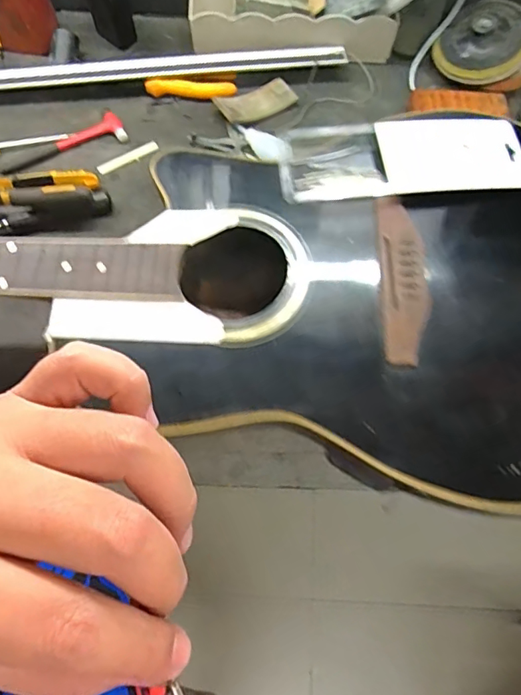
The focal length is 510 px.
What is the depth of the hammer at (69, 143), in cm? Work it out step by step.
Edge pixels: (0, 173), (127, 137)
True size parallel to the image plane ~ 16.5 cm
Size in the image = sqrt((127 - 0)**2 + (173 - 137)**2) = 132 px
Distance from the camera = focal length * true size / size in the image = 510 * 16.5 / 132 = 63.8 cm
